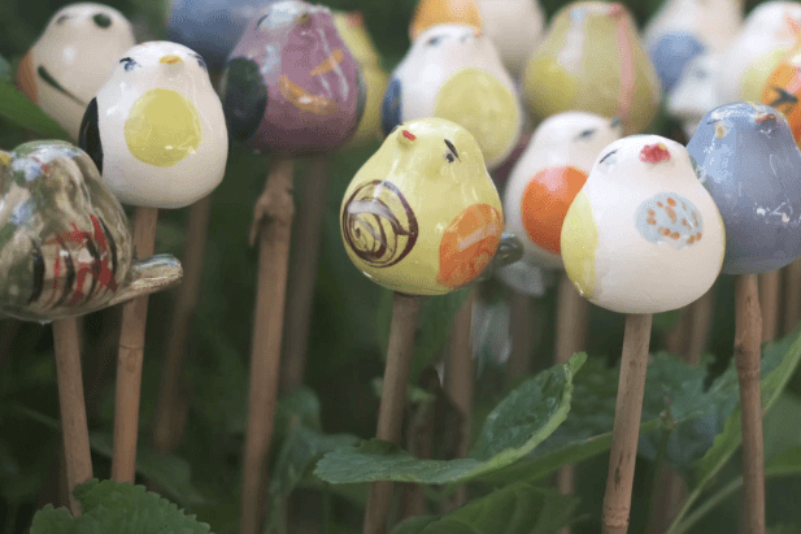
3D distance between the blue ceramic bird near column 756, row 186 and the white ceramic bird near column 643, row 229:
1.6 inches
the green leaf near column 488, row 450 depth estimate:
18.4 inches
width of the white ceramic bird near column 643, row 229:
1.7 inches
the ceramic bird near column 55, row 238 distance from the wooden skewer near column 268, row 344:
4.4 inches
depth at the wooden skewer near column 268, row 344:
20.6 inches
